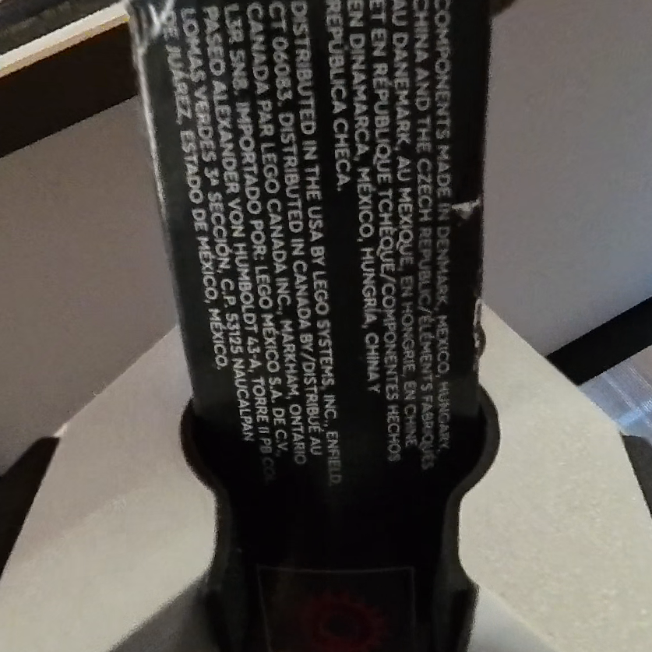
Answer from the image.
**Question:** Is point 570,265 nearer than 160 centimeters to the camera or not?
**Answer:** Yep.

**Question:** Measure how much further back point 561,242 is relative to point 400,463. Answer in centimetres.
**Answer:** About 51.9 centimeters.

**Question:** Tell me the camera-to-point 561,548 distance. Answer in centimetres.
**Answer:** About 7.3 centimeters.

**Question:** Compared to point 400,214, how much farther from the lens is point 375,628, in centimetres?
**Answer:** About 2.4 centimeters.

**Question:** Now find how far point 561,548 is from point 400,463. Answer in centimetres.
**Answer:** About 2.8 centimeters.

